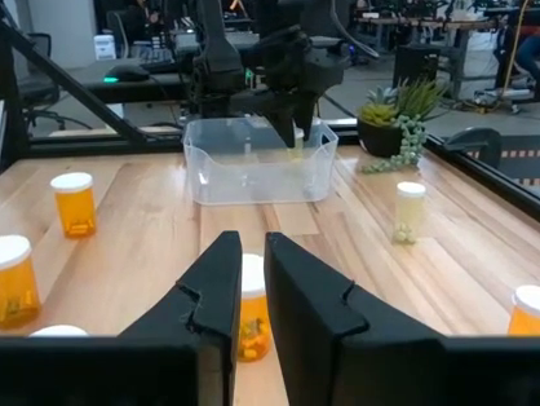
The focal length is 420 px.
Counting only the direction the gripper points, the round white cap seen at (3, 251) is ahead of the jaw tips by 20 centimeters.
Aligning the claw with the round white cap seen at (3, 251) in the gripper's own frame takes 18 centimeters to the left and 12 centimeters down.
